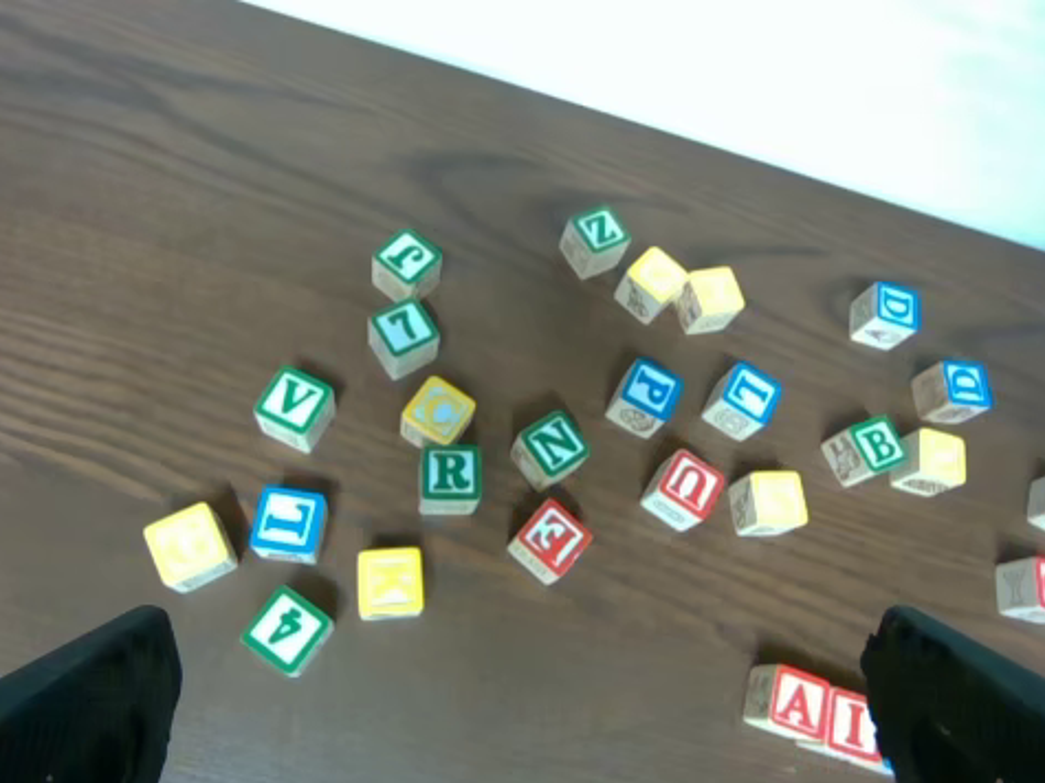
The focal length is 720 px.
### Does the yellow block at (x=388, y=568) measure less than 1.9 inches from side to side? Answer yes or no.
Yes.

### Tell me the distance between the camera and the yellow block at (x=388, y=568). Measure in inches.
13.6 inches.

